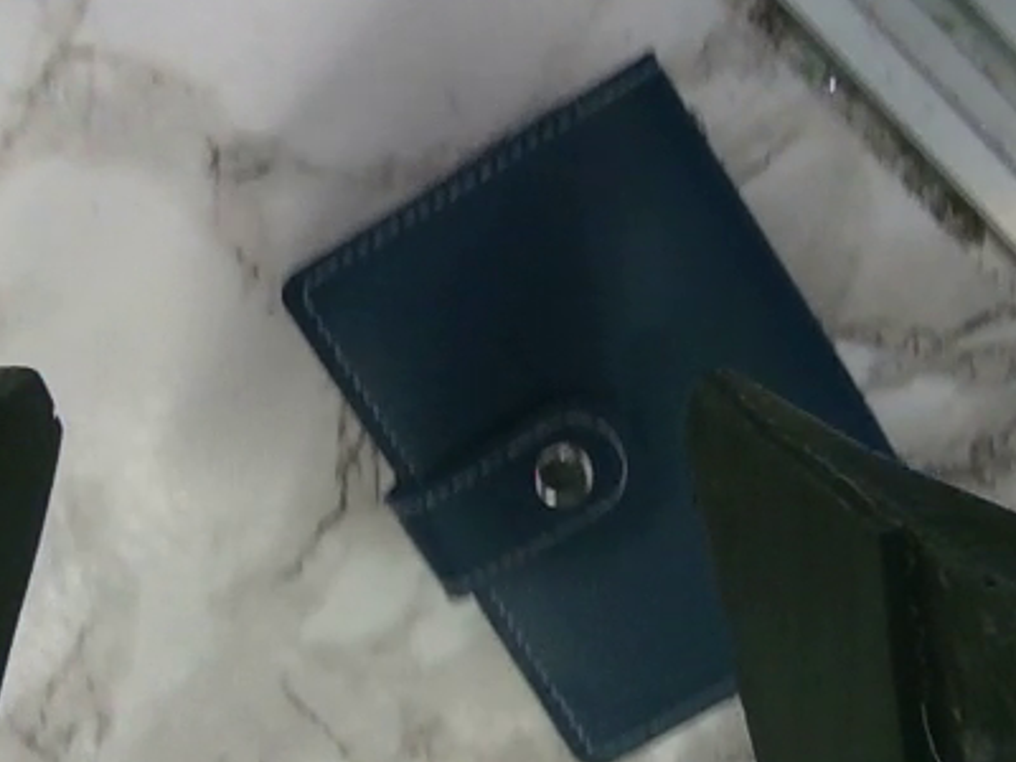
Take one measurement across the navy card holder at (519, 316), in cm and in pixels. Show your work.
True span: about 7.8 cm
Edges: (415, 541), (804, 302)
Apparent span = sqrt((804 - 415)^2 + (541 - 302)^2) = 457 px
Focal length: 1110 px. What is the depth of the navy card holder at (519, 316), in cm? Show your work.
Distance from the camera = focal length * true span / apparent span = 1110 * 7.8 / 457 = 18.9 cm
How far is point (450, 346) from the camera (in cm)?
18.6
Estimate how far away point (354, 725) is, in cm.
21.4
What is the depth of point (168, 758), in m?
0.215
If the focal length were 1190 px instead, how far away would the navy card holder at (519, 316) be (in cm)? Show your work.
Distance from the camera = focal length * true span / apparent span = 1190 * 7.8 / 457 = 20.3 cm
